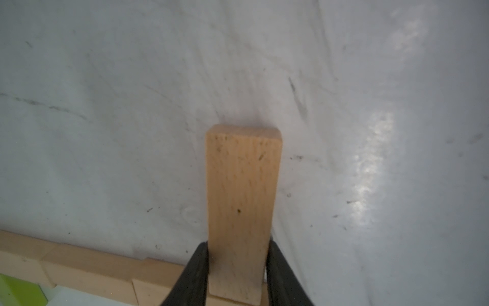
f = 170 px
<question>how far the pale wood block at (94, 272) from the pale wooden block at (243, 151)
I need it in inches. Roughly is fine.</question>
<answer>5</answer>
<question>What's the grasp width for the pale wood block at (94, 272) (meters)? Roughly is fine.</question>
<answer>0.03</answer>
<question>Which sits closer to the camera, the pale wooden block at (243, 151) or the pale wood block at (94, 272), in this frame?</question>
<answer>pale wooden block</answer>
